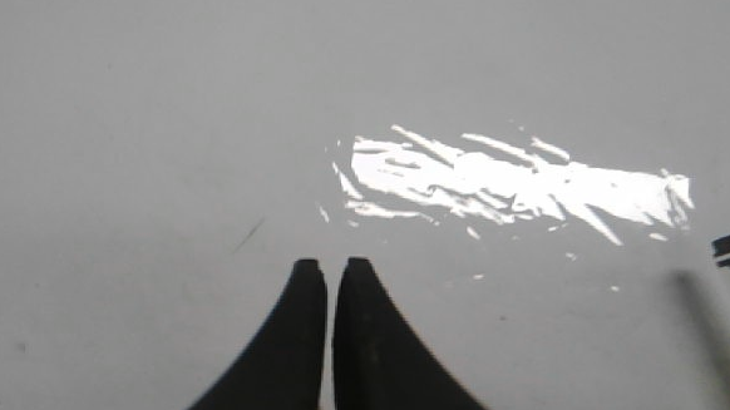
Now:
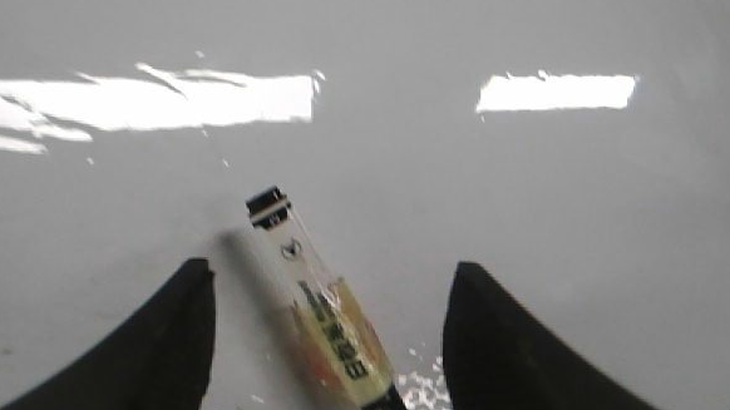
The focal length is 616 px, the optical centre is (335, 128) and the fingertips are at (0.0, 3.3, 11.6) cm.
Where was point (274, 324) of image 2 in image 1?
[724, 372]
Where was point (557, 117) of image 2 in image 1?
out of view
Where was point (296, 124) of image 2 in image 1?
out of view
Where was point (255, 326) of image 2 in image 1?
[707, 368]
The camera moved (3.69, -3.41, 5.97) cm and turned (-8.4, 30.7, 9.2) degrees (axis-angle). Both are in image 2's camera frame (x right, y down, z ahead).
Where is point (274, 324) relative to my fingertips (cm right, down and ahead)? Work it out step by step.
In image 1: (724, 372)
Lens distortion: small
Without the rotation = (724, 372) rotated by (8.4, -30.7, -9.2) degrees = (366, 213)
Disparity in y = 213 - 324 = -111 px
Pixels from centre = 213 - 128 = 85 px
Depth = (focal length × move down - pixels from centre × move ahead) / disparity = (616 × (-3.41) - 85 × 5.97) / (-111) = (-2100.56 - 507.45) / (-111) = -2608.01 / (-111) = 23.5 cm
Right of the camera = (x - centre x) × depth / focal length = (274 - 335) × 23.5 / 616 = -2.3 cm
Down from the camera = (y - centre y) × depth / focal length = (324 - 128) × 23.5 / 616 = 7.5 cm
Offset = (right, down, depth) - fingertips = (-2.3, 7.5, 23.5) - (0.0, 3.3, 11.6) = (-2.3, 4.2, 11.9) cm
Between the fingers? no
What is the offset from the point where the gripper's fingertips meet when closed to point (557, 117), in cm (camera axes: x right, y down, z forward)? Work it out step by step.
In image 1: out of view, so can't triangulate
Depth by eye ≈ 35.0 cm
Right of the camera = (x - centre x) × depth / focal length = (557 - 335) × 35.0 / 616 = 12.6 cm
Down from the camera = (y - centre y) × depth / focal length = (117 - 128) × 35.0 / 616 = -0.6 cm
Offset = (right, down, depth) - fingertips = (12.6, -0.6, 35.0) - (0.0, 3.3, 11.6) = (12.6, -3.9, 23.4) cm
Between the fingers? no
